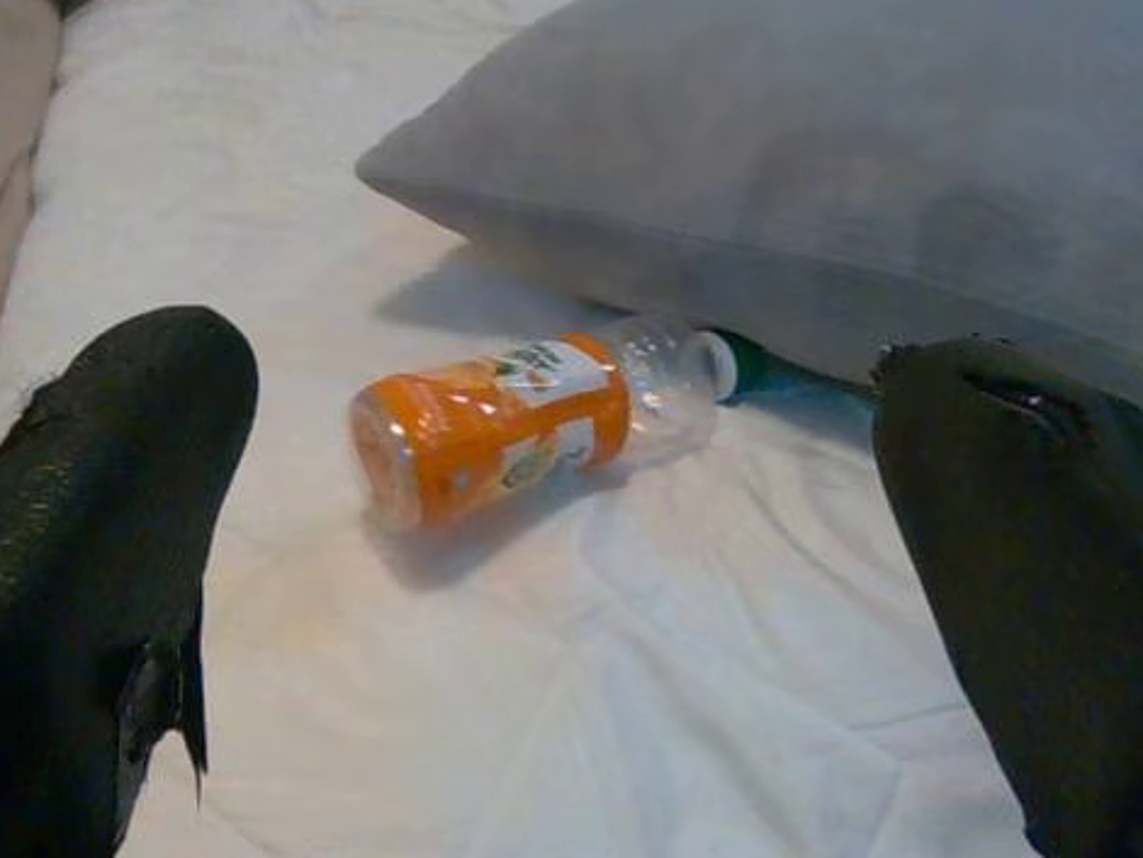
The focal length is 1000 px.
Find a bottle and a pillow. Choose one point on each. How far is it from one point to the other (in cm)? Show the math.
Bottle: at (453, 438), depth ≈ 33.9 cm
Pillow: at (835, 159), depth ≈ 34.9 cm
Offset across the image ≈ 16.5 cm
Depth offset = 34.9 − 33.9 = 1.0 cm
Straight-line distance = √(offset across the image² + depth offset²) = √(16.5² + 1.0²) = 16.5 cm
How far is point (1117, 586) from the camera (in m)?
0.066
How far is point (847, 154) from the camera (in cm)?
34.7
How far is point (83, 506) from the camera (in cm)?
6.6
